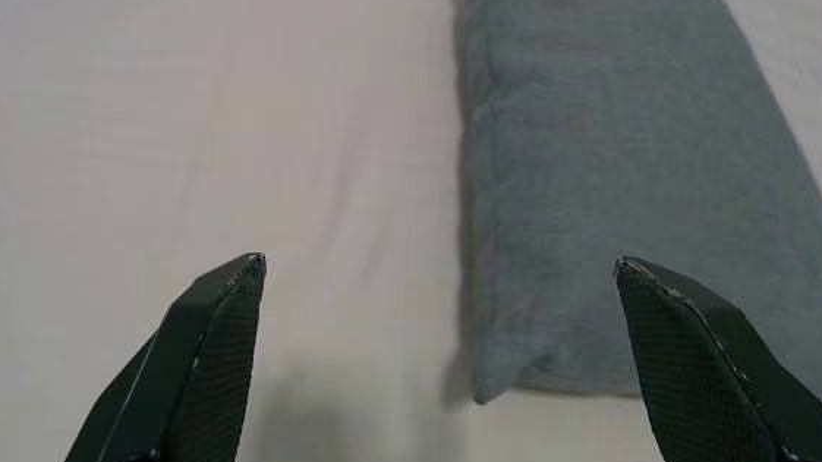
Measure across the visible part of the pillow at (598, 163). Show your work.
Physical size ≈ 19.0 cm
Edge pixels: (471, 164), (805, 162)
Apparent size = √((805 − 471)² + (164 − 162)²) = 334 px
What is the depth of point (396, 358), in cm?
32.9
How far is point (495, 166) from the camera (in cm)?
31.8
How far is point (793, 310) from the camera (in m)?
0.28
